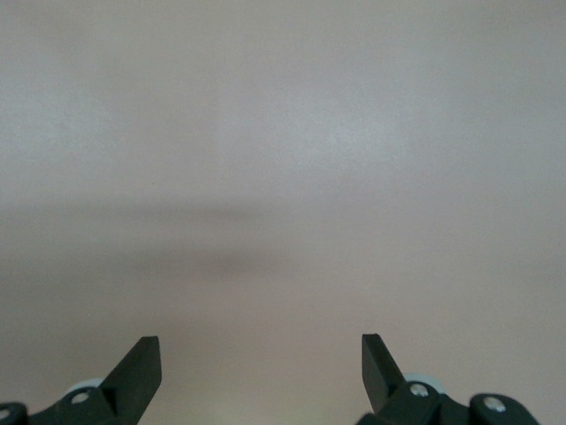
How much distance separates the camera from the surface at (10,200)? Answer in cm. About 60.6cm.
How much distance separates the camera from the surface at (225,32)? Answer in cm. About 56.9cm.
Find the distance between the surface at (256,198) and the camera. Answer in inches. About 24.0in.
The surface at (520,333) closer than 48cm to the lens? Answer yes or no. No.
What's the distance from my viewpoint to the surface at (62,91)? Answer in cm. About 58.0cm.
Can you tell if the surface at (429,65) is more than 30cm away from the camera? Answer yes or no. Yes.
